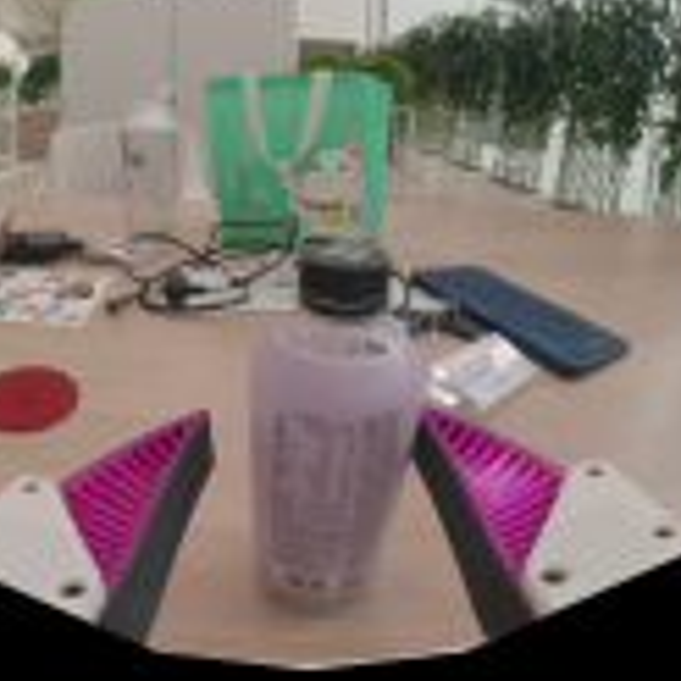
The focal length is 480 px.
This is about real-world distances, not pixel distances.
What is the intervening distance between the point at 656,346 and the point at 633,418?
0.565ft

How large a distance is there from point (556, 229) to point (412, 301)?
608mm

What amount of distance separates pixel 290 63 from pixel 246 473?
2896mm

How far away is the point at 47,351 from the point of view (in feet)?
1.271

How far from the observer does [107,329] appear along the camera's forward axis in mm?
440

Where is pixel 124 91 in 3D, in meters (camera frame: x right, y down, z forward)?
(-1.359, -1.498, 2.505)

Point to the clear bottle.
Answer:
[340,434]

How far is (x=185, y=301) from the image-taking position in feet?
1.625

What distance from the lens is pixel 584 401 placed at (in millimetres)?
383

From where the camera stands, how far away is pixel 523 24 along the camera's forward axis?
2.781m

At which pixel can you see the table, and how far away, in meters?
[661, 323], 0.530 meters

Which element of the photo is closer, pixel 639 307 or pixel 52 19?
pixel 639 307

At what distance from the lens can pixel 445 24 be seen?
3.666 metres

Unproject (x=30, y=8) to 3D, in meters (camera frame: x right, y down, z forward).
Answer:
(-4.130, -4.108, 4.217)

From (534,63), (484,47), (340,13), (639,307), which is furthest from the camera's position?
(340,13)

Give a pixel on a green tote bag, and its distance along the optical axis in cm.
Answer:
[301,146], 63.2 cm

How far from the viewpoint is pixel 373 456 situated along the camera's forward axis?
15.1cm

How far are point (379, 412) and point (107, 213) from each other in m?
0.880

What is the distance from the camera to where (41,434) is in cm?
29.0

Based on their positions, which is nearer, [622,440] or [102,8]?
[622,440]
